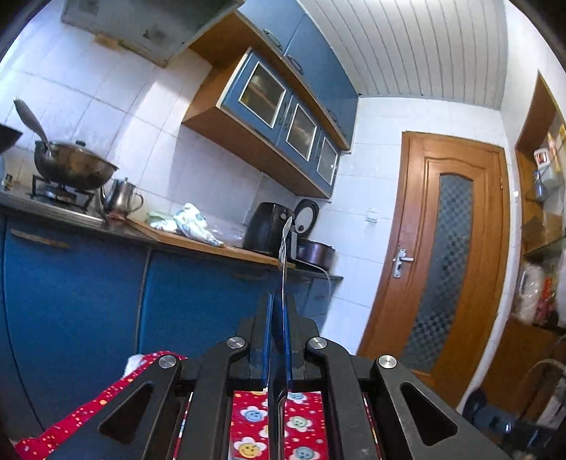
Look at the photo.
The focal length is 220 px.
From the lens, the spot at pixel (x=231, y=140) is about 41.5 inches away.
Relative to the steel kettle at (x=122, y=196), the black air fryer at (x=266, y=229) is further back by 17.7 inches.
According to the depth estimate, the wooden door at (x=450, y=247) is 42.9 inches from the camera.
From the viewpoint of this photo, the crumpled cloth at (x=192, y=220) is 25.9 inches away.
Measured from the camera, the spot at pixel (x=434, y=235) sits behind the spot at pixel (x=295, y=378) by 43.2 inches.
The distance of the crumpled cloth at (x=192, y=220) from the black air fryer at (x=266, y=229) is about 20.6 inches.
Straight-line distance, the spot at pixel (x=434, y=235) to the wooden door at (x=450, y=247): 5.2 inches.
